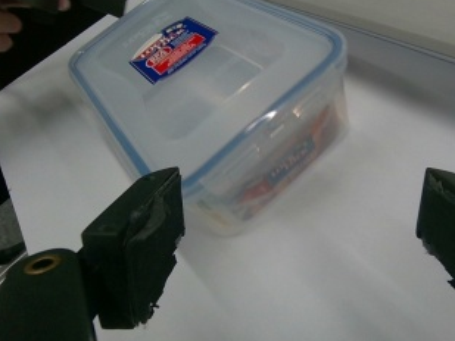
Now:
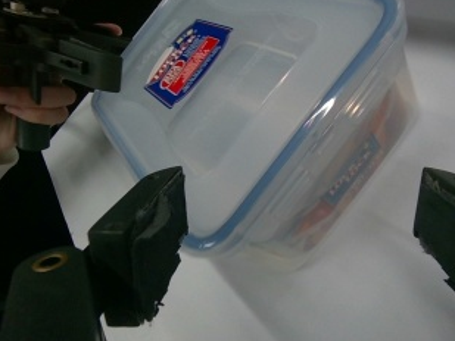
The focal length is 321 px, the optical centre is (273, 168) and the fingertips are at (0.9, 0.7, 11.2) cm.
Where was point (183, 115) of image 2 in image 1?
[161, 91]
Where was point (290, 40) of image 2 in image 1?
[261, 54]
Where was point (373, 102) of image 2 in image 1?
[315, 110]
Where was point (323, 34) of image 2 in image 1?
[286, 55]
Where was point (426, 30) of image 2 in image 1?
[363, 69]
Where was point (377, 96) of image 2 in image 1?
[318, 107]
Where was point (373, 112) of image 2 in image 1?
[314, 118]
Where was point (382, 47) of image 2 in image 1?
[326, 73]
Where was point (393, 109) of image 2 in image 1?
[329, 121]
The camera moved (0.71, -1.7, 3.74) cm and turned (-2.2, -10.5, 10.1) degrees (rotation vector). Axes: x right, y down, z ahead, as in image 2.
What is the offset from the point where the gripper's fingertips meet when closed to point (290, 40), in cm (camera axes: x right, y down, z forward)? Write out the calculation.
Match in image 1: (261, 54)
Lens distortion: small
Corrected for the turn = (261, 54) rotated by (2.2, 10.5, -10.1) degrees = (299, 38)
Disparity in x = 299 - 290 = 9 px, too small to triangulate
Estimated depth ≈ 13.1 cm
Right of the camera = (x - centre x) × depth / focal length = (290 - 273) × 13.1 / 321 = 0.7 cm
Down from the camera = (y - centre y) × depth / focal length = (40 - 168) × 13.1 / 321 = -5.2 cm
Offset = (right, down, depth) - fingertips = (0.7, -5.2, 13.1) - (0.9, 0.7, 11.2) = (-0.2, -5.9, 1.9) cm
Between the fingers? no
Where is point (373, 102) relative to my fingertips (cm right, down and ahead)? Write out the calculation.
Match in image 1: (315, 110)
Lens distortion: small
Corrected for the turn = (315, 110) rotated by (2.2, 10.5, -10.1) degrees = (365, 83)
Disparity in y = 83 - 102 = -19 px
Pixels from centre = 83 - 168 = -85 px
Depth = (focal length × move down - pixels from centre × move ahead) / disparity = (321 × (-1.7) - (-85) × 3.74) / (-19) = (-545.7 - (-317.9)) / (-19) = -227.8 / (-19) = 12.0 cm
Right of the camera = (x - centre x) × depth / focal length = (373 - 273) × 12.0 / 321 = 3.7 cm
Down from the camera = (y - centre y) × depth / focal length = (102 - 168) × 12.0 / 321 = -2.5 cm
Offset = (right, down, depth) - fingertips = (3.7, -2.5, 12.0) - (0.9, 0.7, 11.2) = (2.8, -3.2, 0.8) cm
Between the fingers? no
